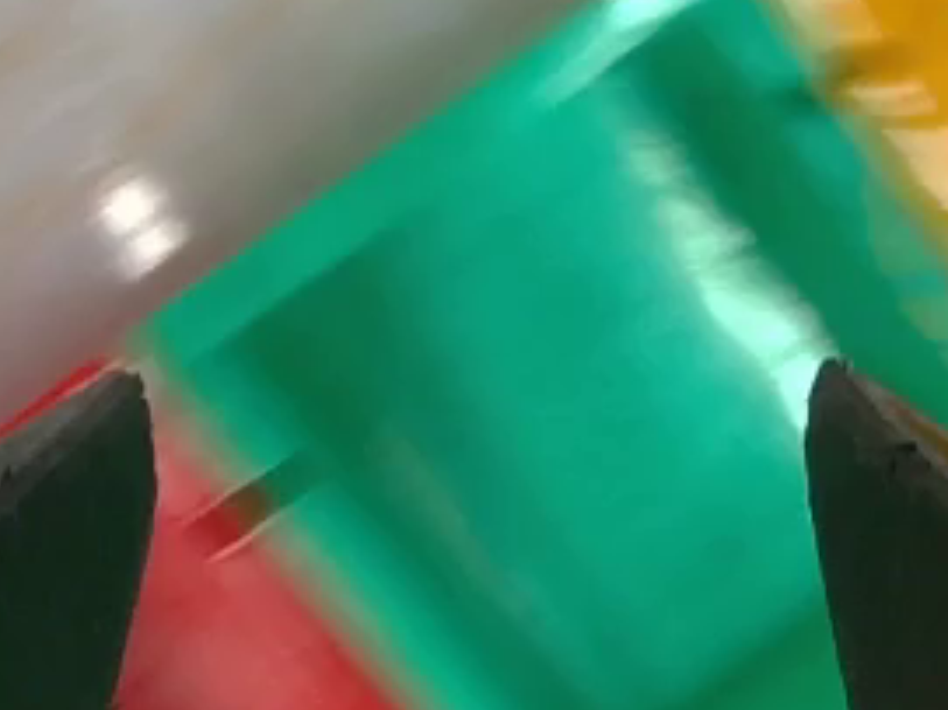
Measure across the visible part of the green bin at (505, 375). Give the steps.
Actual span ~ 11.8 cm
Edges: (375, 655), (937, 243)
Span in pixels = sqrt((937 - 375)**2 + (655 - 243)**2) = 697 px
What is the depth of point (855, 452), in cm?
13.1
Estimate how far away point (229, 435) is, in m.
0.225
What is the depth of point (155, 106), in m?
0.295
